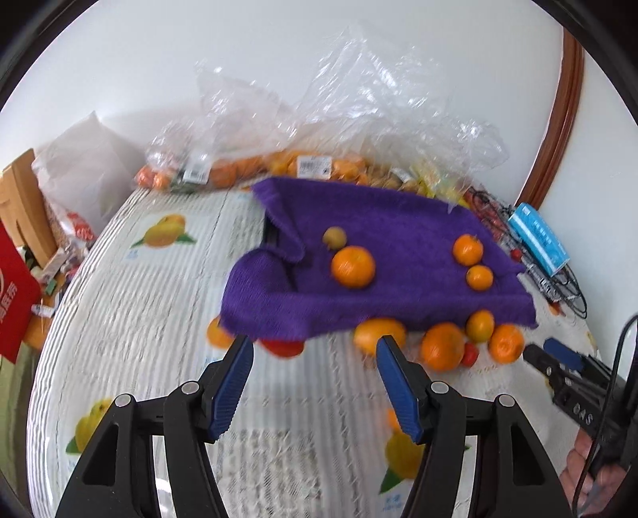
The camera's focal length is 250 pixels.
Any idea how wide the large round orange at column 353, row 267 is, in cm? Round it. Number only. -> 4
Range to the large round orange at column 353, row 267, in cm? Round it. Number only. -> 22
